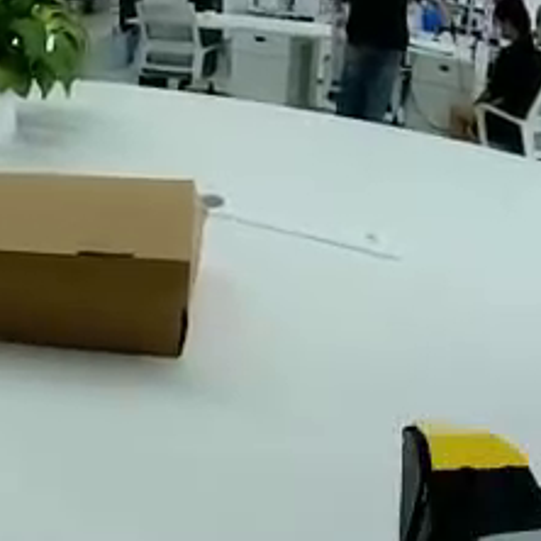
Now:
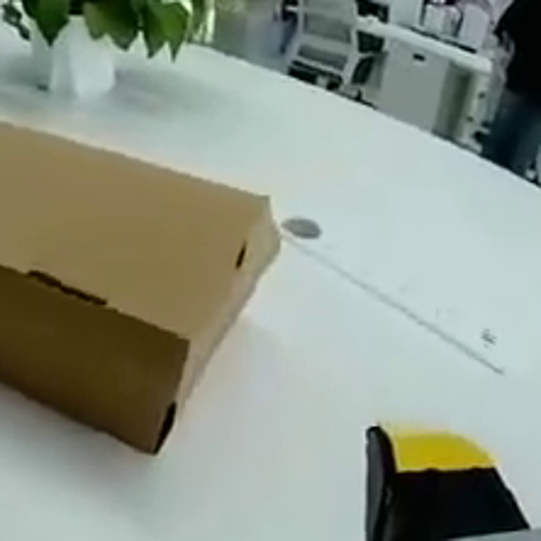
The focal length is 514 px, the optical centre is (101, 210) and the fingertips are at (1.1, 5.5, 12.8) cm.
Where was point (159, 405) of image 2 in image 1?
[176, 318]
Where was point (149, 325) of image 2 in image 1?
[165, 260]
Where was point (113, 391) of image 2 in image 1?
[143, 318]
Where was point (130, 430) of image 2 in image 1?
[159, 344]
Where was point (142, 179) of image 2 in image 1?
[107, 187]
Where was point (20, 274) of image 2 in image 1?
[71, 256]
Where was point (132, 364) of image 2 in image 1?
[156, 294]
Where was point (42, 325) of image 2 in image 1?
[82, 291]
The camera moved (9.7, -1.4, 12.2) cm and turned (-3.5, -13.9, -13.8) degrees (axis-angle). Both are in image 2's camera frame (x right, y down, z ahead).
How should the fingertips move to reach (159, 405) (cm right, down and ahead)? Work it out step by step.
Same point in image 1: (176, 318)
Lens distortion: significant, but it mostly cancels in the depth
Without the rotation = (176, 318) rotated by (3.5, 13.9, 13.8) degrees = (281, 322)
Shift in x = 281 − 159 = 122 px
Pixels from centre = 281 − 101 = 180 px
Depth = (focal length × move right − pixels from centre × move ahead) ÷ shift = (514 × 9.7 − 180 × 12.2) ÷ 122 = (4985.8 − 2196) ÷ 122 = 2789.8 ÷ 122 = 22.9 cm
Right of the camera ≈ 2.7 cm
Down from the camera ≈ 9.2 cm
From the fingertips = (right, down, depth) − fingertips = (2.7, 9.2, 22.9) − (1.1, 5.5, 12.8) = (1.6, 3.7, 10.1) cm
Would closing now pinch that exact spot? no
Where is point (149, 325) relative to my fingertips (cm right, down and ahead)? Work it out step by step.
Same point in image 1: (165, 260)
Lens distortion: small
Without the rotation = (165, 260) rotated by (3.5, 13.9, 13.8) degrees = (285, 261)
Shift in x = 285 − 149 = 136 px
Pixels from centre = 285 − 101 = 184 px
Depth = (focal length × move right − pixels from centre × move ahead) ÷ shift = (514 × 9.7 − 184 × 12.2) ÷ 136 = (4985.8 − 2244.8) ÷ 136 = 2741 ÷ 136 = 20.2 cm
Right of the camera = (x − centre x) × depth ÷ focal length = (149 − 101) × 20.2 ÷ 514 = 1.9 cm
Down from the camera = (y − centre y) × depth ÷ focal length = (325 − 210) × 20.2 ÷ 514 = 4.5 cm
From the fingertips = (right, down, depth) − fingertips = (1.9, 4.5, 20.2) − (1.1, 5.5, 12.8) = (0.8, -1.0, 7.4) cm
Would closing now pinch that exact spot? no
